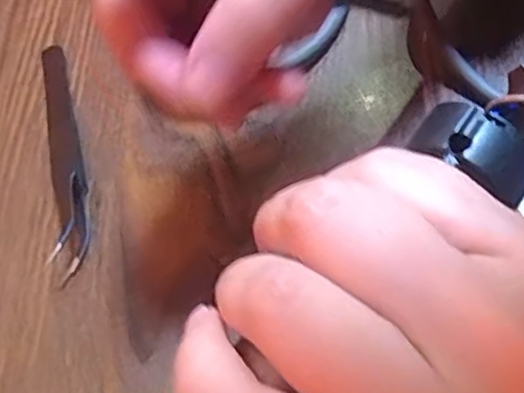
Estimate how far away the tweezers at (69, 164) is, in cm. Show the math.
Edges: (59, 45), (68, 282)
True size across the view ≈ 9.4 cm
Size in the image = √((68 − 59)² + (282 − 45)²) = 237 px
Focal length ≈ 630 px
Depth = focal length × true size / size in the image = 630 × 9.4 / 237 = 25.0 cm
